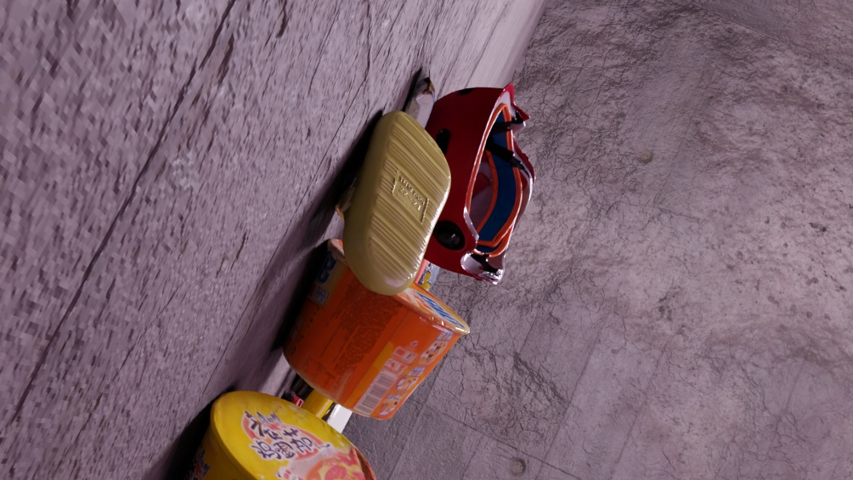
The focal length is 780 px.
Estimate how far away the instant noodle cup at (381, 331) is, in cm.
71.0
